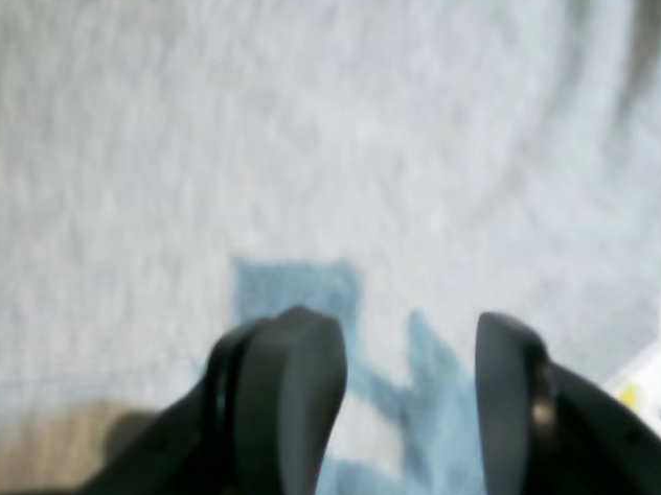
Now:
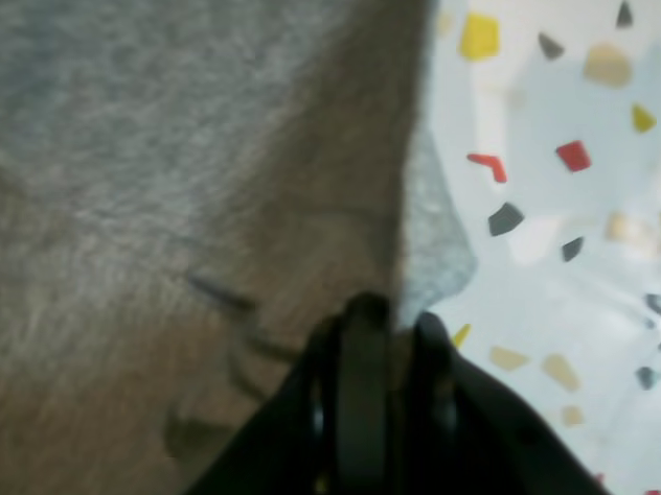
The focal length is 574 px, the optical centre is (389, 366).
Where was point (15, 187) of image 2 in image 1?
out of view
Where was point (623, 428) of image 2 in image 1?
out of view
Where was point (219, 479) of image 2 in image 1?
on the gripper
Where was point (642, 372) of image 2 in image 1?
out of view
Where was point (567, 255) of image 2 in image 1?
out of view
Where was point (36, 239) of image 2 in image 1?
out of view
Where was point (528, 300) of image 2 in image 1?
out of view
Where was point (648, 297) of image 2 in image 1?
out of view
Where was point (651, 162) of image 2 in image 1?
out of view
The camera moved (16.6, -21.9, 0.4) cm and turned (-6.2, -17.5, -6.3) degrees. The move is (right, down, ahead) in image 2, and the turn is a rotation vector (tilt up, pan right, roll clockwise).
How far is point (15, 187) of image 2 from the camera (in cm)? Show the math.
Same point in image 1: out of view, so can't triangulate
Estimated depth ≈ 12.2 cm
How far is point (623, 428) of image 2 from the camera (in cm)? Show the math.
Same point in image 1: out of view, so can't triangulate
Estimated depth ≈ 16.9 cm
